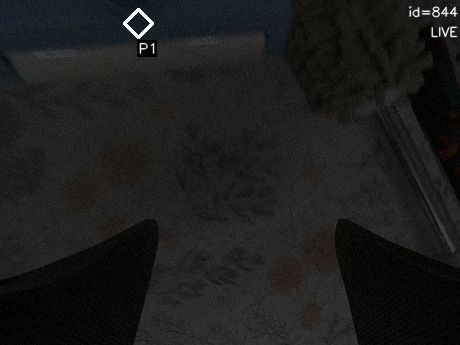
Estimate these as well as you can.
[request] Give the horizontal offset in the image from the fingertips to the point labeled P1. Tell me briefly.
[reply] Maybe 7.5 centimetres to the left.
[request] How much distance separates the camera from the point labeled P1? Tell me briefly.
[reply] Close to 20.7 centimetres.
